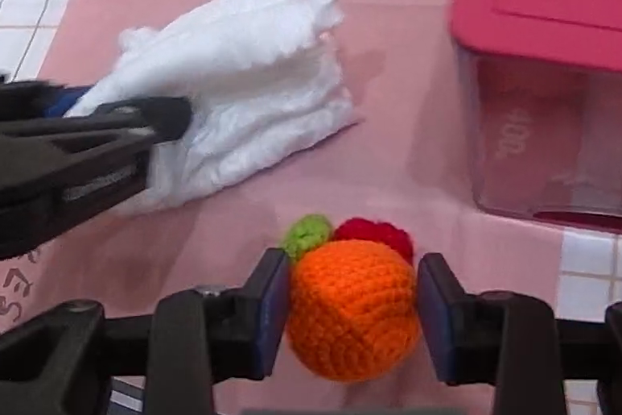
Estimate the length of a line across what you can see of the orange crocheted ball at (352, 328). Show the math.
True span ≈ 3.3 cm
Edge pixels: (345, 240), (357, 380)
Span in pixels = sqrt((357 - 345)^2 + (380 - 240)^2) = 141 px
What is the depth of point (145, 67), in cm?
21.4
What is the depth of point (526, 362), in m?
0.074
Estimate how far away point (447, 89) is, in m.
0.256
